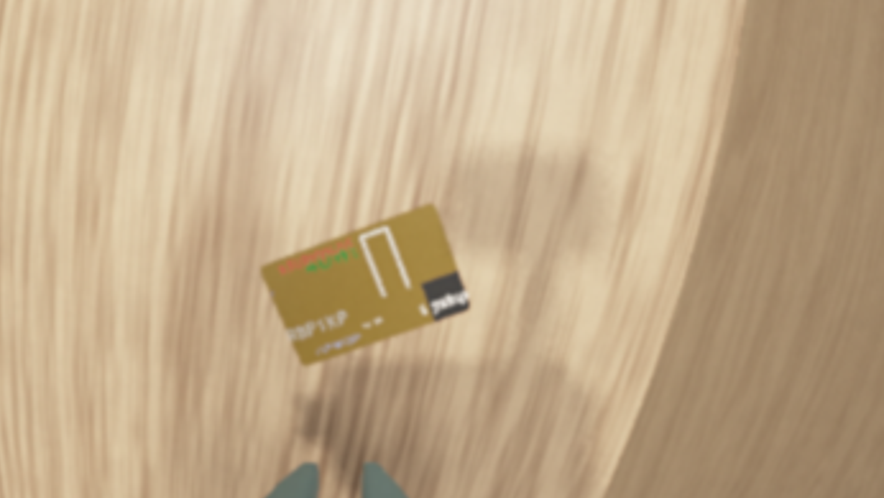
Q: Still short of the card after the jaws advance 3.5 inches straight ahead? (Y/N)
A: Y
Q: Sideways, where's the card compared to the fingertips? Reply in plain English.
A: Roughly 0.2 inches right.
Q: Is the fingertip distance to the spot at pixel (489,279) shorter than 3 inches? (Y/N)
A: N
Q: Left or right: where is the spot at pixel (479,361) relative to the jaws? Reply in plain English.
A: Going by the photo, right.
